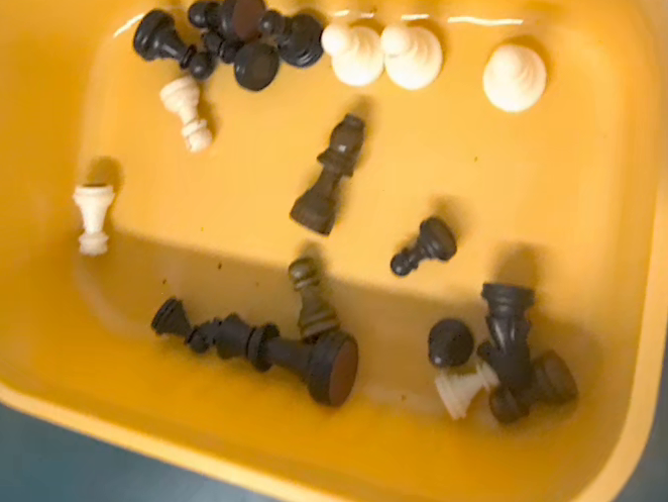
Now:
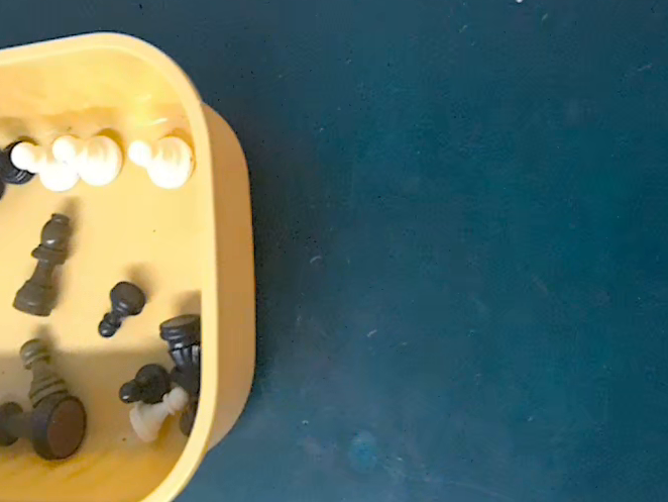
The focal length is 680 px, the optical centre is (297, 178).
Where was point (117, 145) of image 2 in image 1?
[440, 43]
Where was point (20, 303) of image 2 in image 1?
[299, 214]
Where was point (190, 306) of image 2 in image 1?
[519, 264]
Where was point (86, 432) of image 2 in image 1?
[355, 378]
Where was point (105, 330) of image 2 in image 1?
[399, 268]
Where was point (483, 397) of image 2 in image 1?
out of view
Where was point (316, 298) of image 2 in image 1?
out of view
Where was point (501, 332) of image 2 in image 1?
out of view
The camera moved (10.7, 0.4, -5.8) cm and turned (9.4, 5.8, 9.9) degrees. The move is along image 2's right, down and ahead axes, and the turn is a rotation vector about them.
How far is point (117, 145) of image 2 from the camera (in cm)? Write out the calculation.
In image 1: (440, 43)
Lens distortion: small, but non-square pixels can throw off triangulation
Depth by eye ~ 32.1 cm
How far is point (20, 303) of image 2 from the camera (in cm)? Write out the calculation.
In image 1: (299, 214)
Lens distortion: small, but non-square pixels can throw off triangulation
Depth by eye ~ 30.7 cm
